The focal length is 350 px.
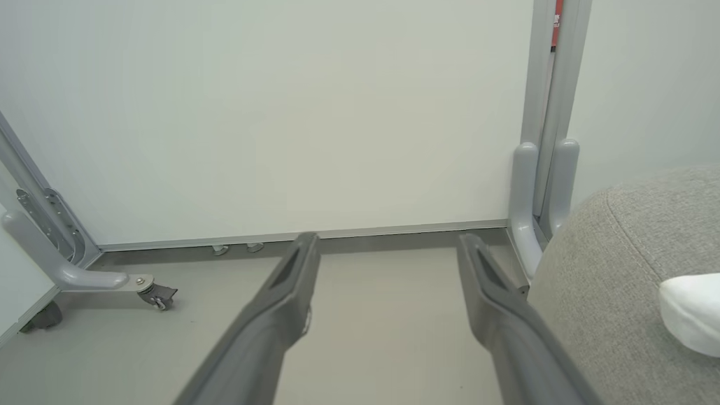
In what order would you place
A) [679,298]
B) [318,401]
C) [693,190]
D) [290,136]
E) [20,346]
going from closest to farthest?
1. [679,298]
2. [693,190]
3. [318,401]
4. [290,136]
5. [20,346]

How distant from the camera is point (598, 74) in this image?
50.5cm

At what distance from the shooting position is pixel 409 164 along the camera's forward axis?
0.620 m

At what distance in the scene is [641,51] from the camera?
0.480 meters

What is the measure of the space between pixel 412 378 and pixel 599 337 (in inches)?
13.41

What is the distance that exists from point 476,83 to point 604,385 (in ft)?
1.489

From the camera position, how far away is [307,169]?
0.648 m

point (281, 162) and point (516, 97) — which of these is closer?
point (516, 97)

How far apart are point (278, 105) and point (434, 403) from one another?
1.707ft

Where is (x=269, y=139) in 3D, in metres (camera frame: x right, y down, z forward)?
(-0.162, -0.112, 0.626)

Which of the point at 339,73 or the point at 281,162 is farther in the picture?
the point at 281,162

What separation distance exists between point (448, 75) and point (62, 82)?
0.661 metres

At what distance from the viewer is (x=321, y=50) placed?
53.7 cm

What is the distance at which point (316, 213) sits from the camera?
2.300 ft

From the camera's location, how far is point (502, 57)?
0.512m

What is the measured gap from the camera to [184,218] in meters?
0.745

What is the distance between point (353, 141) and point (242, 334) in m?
0.552

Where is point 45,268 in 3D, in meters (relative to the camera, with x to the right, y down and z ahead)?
(-0.617, 0.129, 0.672)

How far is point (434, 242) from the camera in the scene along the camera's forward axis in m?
0.752

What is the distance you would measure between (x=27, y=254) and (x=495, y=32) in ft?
2.993

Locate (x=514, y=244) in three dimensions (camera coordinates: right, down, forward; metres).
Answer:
(0.282, 0.077, 0.609)

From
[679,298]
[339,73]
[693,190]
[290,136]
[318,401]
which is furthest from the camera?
[290,136]
